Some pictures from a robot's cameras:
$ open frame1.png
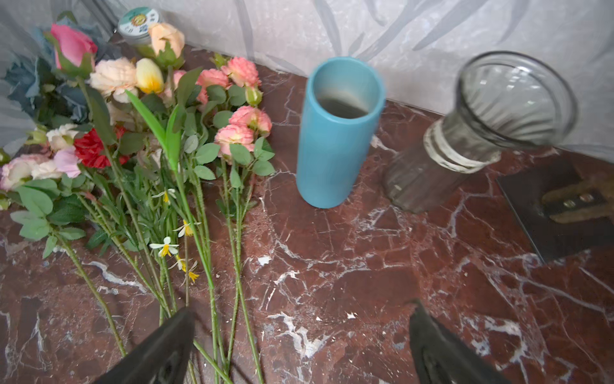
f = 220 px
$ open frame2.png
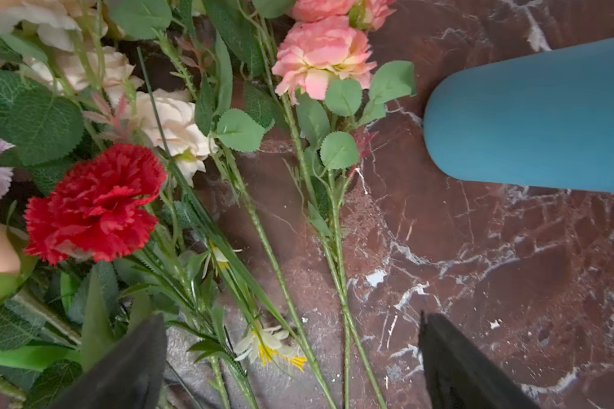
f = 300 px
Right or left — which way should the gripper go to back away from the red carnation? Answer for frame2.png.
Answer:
Right
